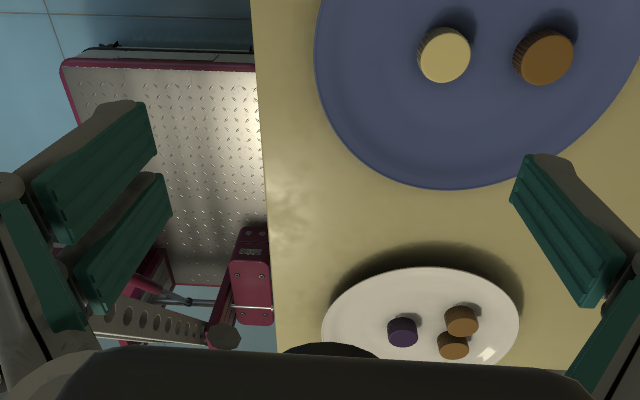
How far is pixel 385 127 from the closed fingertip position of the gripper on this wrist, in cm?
16.3

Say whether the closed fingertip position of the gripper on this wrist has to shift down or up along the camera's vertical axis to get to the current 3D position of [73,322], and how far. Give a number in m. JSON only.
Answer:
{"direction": "down", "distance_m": 0.028}

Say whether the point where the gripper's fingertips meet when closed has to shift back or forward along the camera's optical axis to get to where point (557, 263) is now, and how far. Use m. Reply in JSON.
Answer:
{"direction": "back", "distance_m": 0.028}

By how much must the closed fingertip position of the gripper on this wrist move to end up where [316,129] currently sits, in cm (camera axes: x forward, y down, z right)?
(16.5, -4.4, -0.8)

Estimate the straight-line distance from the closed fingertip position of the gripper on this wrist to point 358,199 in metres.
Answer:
0.20

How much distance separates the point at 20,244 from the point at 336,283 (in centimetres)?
34.1

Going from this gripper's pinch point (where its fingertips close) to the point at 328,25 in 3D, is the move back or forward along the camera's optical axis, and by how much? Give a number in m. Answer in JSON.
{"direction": "forward", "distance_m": 0.106}

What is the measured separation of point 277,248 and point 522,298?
0.25 m

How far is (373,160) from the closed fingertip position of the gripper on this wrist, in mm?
162

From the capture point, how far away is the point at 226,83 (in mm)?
966

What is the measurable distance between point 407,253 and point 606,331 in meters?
0.30

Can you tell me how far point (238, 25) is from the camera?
3.648 ft

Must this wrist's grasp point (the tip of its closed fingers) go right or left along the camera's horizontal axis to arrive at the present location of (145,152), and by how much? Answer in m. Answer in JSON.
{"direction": "left", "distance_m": 0.060}

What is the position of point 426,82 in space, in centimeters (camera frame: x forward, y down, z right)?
(26.6, -8.1, 7.3)

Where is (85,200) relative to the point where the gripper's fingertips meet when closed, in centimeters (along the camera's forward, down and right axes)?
(-3.7, 1.0, -6.3)

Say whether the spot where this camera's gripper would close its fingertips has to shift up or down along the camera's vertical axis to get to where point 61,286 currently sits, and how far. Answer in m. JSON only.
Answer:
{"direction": "down", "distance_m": 0.024}

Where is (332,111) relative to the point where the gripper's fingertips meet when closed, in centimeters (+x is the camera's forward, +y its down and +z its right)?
(13.6, -5.1, 0.3)

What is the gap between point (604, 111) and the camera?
0.26 m

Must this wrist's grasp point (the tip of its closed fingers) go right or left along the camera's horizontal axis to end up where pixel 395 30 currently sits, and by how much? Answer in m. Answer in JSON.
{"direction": "right", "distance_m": 0.043}

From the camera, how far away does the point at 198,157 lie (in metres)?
1.09
